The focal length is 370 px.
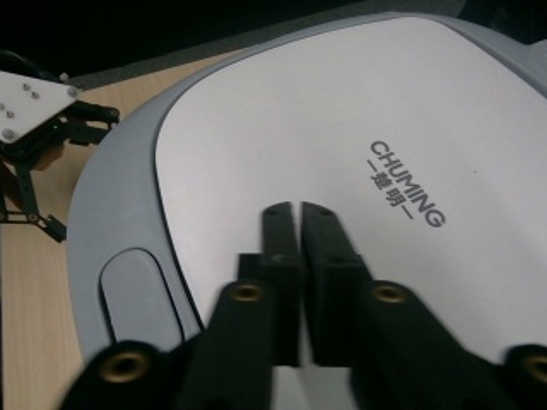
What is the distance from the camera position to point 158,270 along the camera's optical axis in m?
0.116

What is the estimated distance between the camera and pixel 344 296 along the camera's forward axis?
3.02 inches

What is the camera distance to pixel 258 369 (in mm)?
53

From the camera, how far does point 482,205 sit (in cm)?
11.6

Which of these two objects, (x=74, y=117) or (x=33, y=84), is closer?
(x=33, y=84)

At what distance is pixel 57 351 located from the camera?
1.103ft

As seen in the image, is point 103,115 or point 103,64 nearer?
point 103,115

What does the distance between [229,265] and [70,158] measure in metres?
0.420

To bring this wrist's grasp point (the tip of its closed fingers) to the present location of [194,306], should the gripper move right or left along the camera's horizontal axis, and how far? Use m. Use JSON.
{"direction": "left", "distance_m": 0.026}

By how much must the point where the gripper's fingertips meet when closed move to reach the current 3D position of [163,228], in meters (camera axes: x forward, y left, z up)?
(0.006, 0.040, 0.001)

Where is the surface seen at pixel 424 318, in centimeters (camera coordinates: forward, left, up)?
(6.3, -2.5, -1.9)

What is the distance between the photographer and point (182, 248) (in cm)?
10.7

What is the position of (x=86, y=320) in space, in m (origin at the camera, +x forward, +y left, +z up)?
(0.114, 0.059, -0.036)

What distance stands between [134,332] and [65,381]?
0.950 feet

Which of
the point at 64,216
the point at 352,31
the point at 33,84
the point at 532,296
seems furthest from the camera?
the point at 64,216

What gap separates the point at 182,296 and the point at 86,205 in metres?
0.056

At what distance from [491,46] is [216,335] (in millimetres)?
168

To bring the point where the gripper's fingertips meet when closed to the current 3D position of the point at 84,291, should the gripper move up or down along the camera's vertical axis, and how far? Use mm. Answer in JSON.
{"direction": "down", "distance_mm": 20}

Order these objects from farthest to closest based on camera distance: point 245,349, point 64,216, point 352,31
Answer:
point 64,216, point 352,31, point 245,349

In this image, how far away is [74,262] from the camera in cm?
12.4

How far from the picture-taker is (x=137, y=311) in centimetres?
11.2

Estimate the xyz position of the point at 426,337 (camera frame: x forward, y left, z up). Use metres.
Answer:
(0.059, -0.024, -0.021)

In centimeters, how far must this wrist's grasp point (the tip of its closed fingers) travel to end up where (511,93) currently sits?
10.6

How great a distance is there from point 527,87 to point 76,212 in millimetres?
177

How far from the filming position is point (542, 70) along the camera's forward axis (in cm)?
15.0

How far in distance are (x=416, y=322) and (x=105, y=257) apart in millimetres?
99

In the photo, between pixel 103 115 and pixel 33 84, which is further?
pixel 103 115
